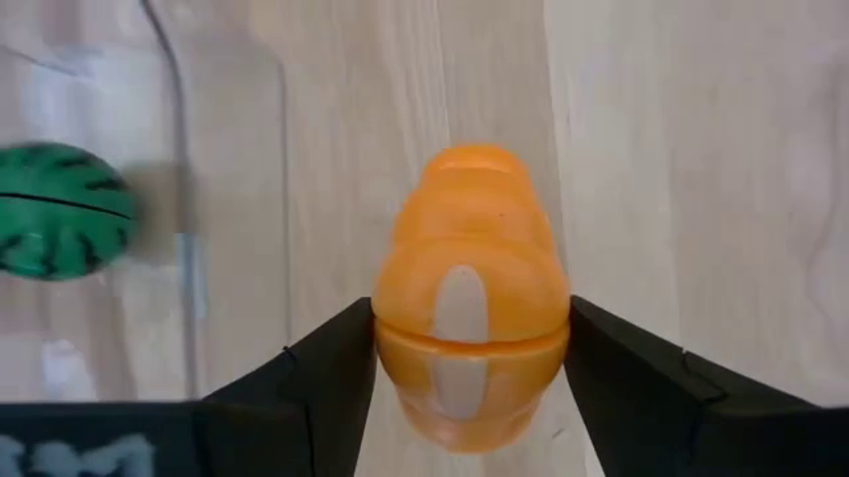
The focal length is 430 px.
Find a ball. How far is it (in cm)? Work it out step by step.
Pixel: (69, 207)
Endpoints: (68, 146), (68, 277)
Size in pixels = 277 - 146 = 131 px
Physical size ≈ 5.7 cm
Distance = focal length × physical size / size in pixels = 430 × 5.7 / 131 = 18.7 cm
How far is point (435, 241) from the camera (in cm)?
7.6
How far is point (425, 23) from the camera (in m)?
0.20
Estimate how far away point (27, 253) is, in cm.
17.1
